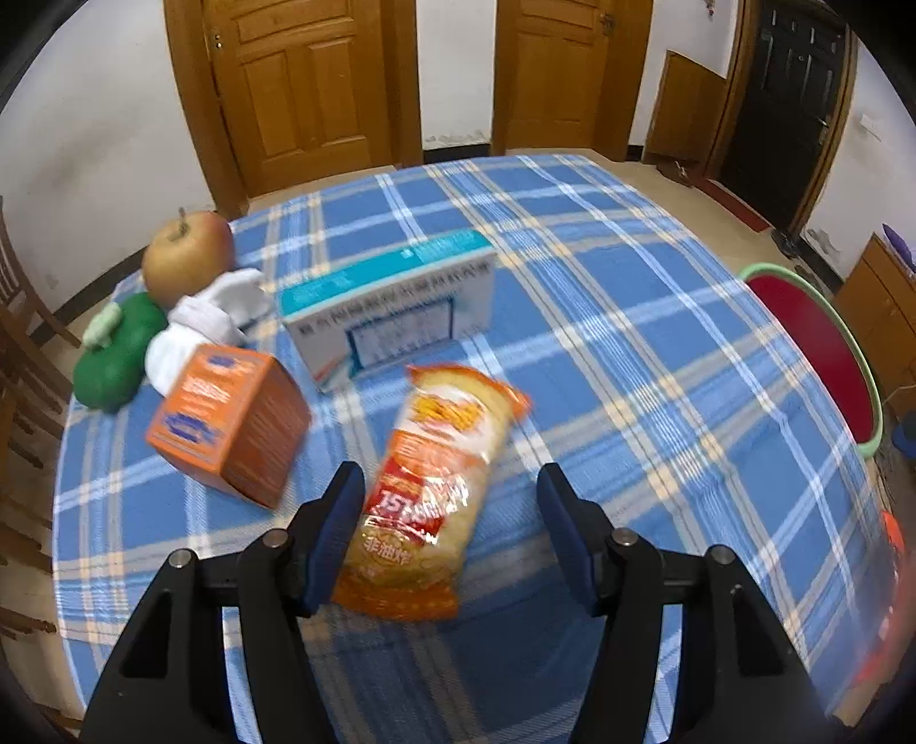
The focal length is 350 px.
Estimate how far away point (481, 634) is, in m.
0.097
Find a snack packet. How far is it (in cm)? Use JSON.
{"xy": [415, 528], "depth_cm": 10.1}
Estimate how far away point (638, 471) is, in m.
0.131
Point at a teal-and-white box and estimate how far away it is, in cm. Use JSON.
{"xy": [358, 319], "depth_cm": 13.0}
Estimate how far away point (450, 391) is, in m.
0.130
